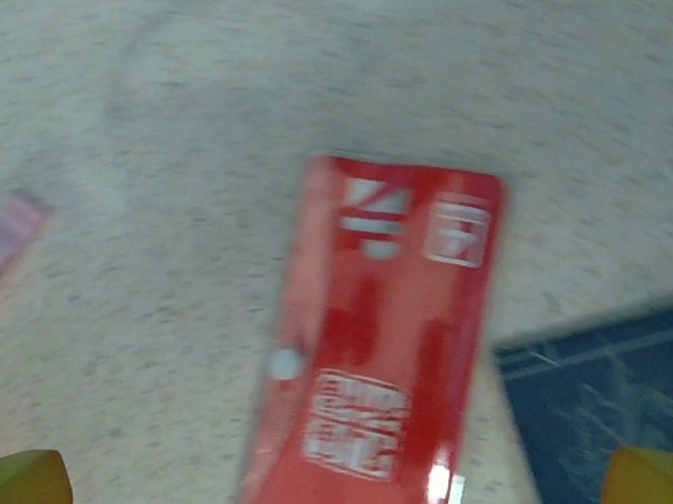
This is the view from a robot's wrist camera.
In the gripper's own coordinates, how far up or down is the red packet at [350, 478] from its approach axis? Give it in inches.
Down by 3.2 inches.

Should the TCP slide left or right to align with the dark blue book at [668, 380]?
Right.

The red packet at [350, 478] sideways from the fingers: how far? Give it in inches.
Right by 0.3 inches.

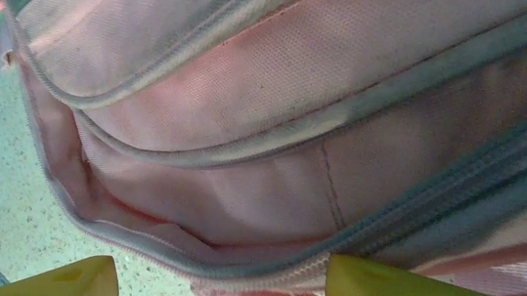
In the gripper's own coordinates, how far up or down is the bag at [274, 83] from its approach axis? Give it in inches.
Up by 1.5 inches.

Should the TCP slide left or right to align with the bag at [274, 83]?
Right.

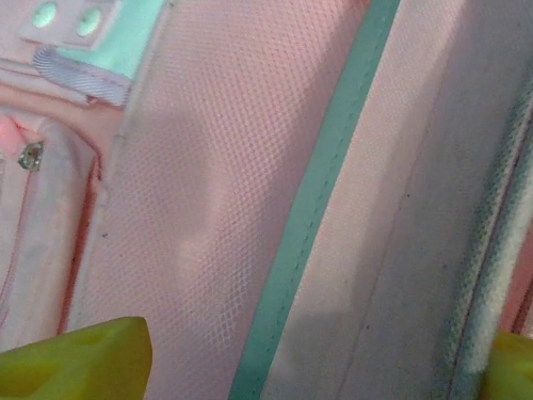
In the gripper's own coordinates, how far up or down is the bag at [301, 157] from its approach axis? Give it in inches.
Up by 0.9 inches.

